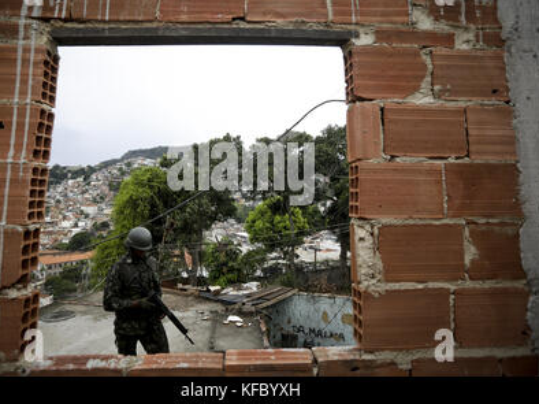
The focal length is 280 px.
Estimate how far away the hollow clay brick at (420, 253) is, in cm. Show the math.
Opposite edges: (378, 253), (464, 253)
Actual size ≈ 39.9 cm
Size in the image = 464 - 378 = 86 px
Distance = focal length · actual size / size in the image = 280 · 39.9 / 86 = 129.9 cm
